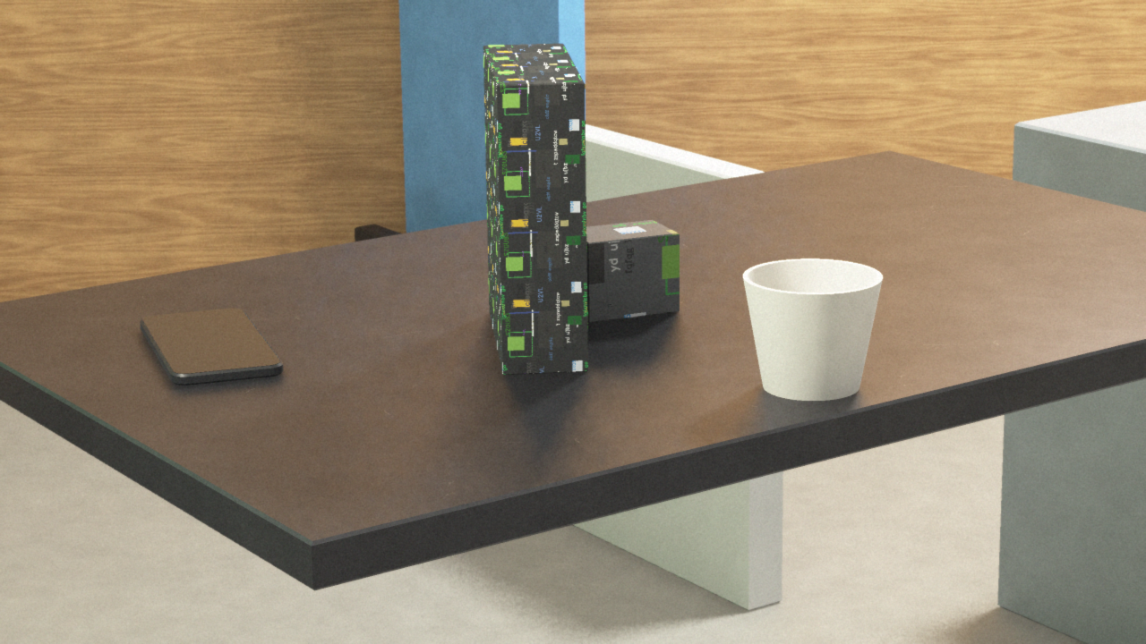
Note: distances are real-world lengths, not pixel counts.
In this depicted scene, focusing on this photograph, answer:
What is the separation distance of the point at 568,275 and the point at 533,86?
0.132 metres

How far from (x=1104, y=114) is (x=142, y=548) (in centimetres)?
150.2

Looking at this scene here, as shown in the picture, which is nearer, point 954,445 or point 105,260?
point 954,445

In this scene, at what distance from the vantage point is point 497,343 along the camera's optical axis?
178.8 centimetres

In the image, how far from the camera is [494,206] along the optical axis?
1.757m

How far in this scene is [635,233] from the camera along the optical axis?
186.7 centimetres

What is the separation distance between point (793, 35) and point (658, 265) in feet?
9.456

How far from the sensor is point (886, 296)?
1916 mm

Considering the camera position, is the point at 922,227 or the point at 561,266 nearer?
the point at 561,266

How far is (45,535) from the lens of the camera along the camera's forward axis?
375.6cm

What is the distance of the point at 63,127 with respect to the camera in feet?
15.451

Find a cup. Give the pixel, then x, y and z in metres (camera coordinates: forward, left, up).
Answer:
[812,326], at (1.643, -0.155, -0.003)

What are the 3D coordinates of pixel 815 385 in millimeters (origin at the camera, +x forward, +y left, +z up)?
(1661, -159, -42)

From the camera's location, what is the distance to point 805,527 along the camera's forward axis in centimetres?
374.7

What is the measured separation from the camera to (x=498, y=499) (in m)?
1.494

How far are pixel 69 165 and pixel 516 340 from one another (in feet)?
10.337

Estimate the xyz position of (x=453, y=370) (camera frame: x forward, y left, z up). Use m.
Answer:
(1.743, 0.082, -0.034)

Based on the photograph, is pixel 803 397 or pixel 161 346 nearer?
pixel 803 397
